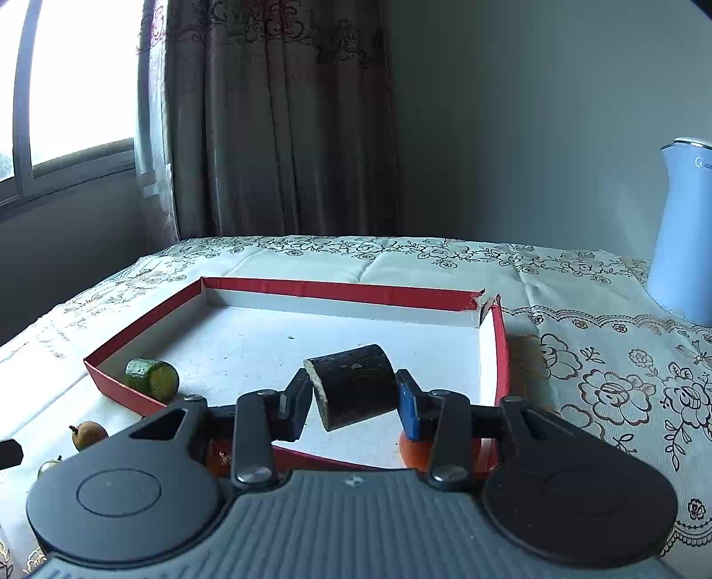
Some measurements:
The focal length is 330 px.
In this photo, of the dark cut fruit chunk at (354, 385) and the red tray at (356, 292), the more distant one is the red tray.
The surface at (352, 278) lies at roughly 0.42 m from the camera.
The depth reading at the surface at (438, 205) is 1.16 m.
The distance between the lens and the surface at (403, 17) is 0.93 m.
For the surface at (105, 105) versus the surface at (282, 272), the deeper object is the surface at (105, 105).
